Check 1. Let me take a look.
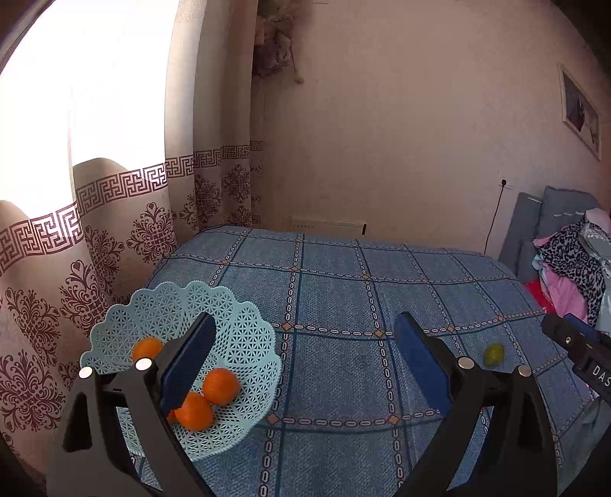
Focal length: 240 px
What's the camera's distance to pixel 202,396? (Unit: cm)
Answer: About 17.7 cm
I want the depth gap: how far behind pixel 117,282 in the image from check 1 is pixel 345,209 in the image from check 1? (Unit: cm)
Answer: About 89.2 cm
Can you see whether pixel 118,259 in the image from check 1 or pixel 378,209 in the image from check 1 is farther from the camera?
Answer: Pixel 378,209 in the image from check 1
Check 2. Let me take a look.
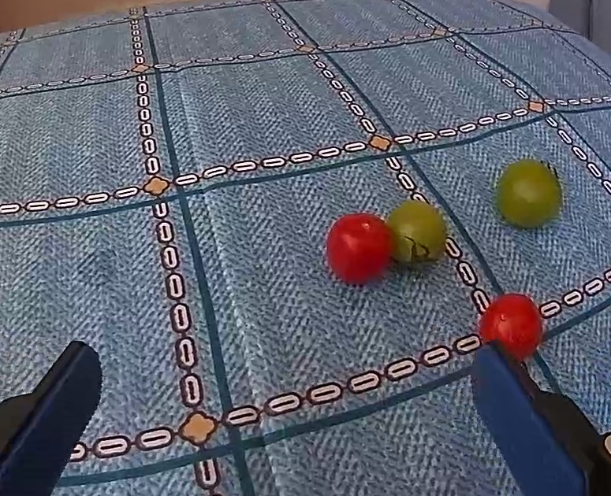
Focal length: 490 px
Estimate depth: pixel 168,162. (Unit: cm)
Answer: About 25.1 cm
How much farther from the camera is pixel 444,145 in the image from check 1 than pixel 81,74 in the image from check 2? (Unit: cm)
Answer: 73.1 cm
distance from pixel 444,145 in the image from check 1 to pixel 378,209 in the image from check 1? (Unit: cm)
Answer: About 54.9 cm
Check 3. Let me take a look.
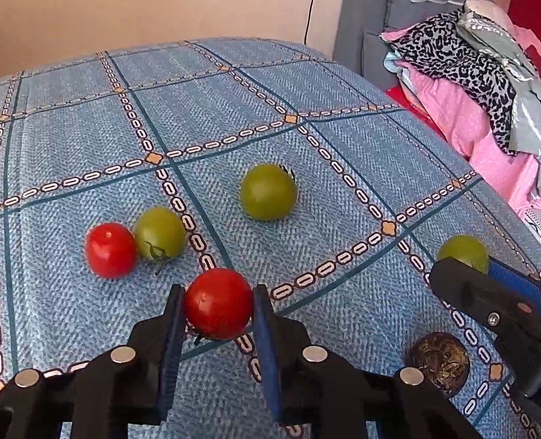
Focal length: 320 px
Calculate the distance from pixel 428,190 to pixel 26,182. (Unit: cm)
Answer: About 32.4 cm
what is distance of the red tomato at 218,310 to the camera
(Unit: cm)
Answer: About 10.7 cm
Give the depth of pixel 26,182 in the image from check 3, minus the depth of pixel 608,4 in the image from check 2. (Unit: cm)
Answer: -97.8 cm
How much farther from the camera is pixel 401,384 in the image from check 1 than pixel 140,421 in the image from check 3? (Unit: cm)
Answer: 16.9 cm
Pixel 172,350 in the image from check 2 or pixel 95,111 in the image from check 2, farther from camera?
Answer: Pixel 95,111 in the image from check 2
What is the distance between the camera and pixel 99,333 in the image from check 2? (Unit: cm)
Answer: About 18.0 cm
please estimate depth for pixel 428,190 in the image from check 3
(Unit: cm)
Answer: About 26.0 cm
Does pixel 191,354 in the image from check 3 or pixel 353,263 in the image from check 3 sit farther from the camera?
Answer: Pixel 353,263 in the image from check 3
